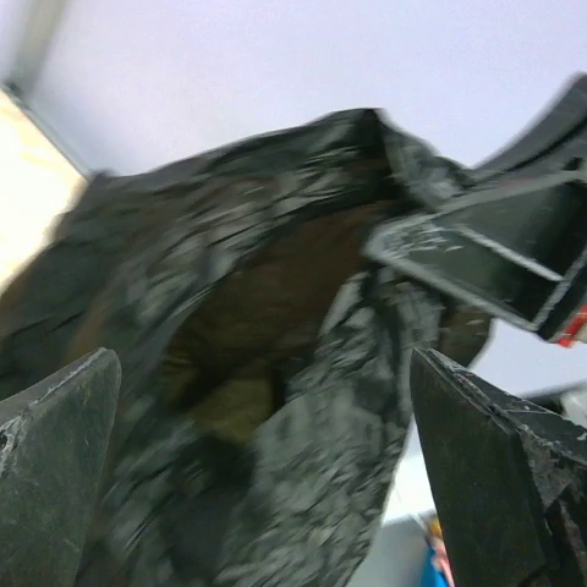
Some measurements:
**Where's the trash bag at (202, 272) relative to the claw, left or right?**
With the gripper as reference, the trash bag sits to the left.

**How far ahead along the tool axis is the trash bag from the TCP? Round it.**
The forward offset of the trash bag from the gripper's fingertips along the tool axis is 2 inches.

